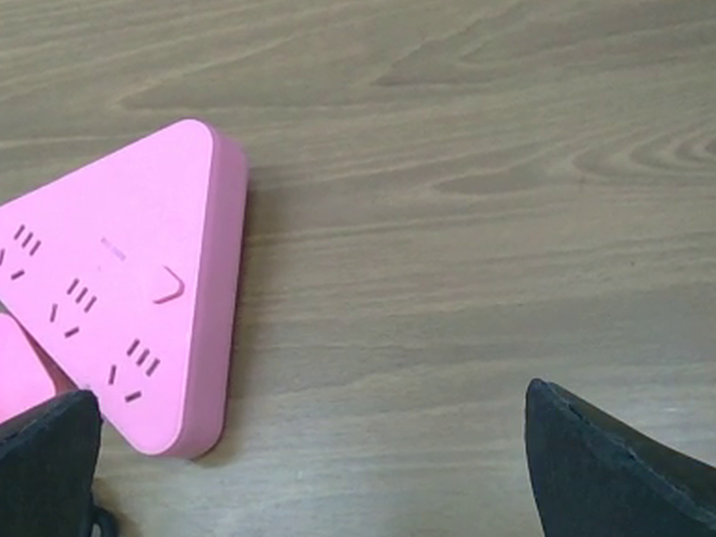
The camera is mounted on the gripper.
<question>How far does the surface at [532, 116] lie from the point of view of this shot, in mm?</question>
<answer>Approximately 322 millimetres.</answer>
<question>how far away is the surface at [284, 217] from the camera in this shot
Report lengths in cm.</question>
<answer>That's 33.1 centimetres.</answer>
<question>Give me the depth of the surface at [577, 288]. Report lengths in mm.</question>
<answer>Somewhere near 291 millimetres.</answer>
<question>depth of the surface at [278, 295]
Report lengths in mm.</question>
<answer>Close to 317 millimetres.</answer>
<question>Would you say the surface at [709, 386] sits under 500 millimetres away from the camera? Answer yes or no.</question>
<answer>Yes.</answer>
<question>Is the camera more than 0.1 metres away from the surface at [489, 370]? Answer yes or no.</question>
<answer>Yes.</answer>
